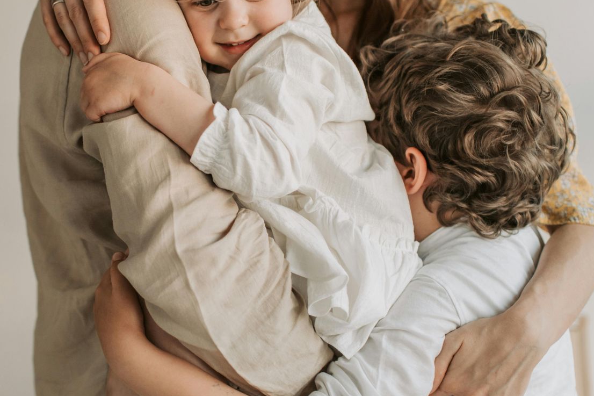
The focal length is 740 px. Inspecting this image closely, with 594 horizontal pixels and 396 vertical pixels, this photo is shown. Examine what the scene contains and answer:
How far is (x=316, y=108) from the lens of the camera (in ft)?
3.51

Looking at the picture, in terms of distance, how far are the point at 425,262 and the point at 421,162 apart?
16cm

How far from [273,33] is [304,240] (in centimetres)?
32

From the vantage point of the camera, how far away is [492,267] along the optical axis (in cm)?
123

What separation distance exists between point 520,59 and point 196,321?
2.35 feet

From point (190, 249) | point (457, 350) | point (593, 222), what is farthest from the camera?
point (593, 222)

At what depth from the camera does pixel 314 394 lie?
3.36 feet

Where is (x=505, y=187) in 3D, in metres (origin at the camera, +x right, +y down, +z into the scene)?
(0.32, -0.02, 1.21)

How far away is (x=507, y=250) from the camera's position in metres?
1.27

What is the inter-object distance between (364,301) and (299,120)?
263 mm

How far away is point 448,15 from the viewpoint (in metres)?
1.57

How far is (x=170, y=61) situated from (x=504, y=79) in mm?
538

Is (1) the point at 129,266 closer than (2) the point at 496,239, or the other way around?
(1) the point at 129,266

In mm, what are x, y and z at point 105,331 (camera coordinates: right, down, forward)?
(-272, 190, 1043)

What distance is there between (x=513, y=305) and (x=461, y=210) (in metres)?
0.17

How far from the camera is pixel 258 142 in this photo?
3.17 feet

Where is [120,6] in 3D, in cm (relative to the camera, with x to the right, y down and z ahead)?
(-25, -27, 102)

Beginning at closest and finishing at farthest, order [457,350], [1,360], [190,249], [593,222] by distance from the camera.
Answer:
[190,249] < [457,350] < [593,222] < [1,360]

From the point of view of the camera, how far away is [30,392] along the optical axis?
9.03 feet

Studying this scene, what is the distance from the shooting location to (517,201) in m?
1.23

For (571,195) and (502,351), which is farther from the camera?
(571,195)

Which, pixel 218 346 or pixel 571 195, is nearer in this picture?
pixel 218 346

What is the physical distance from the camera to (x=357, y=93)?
1.15 metres
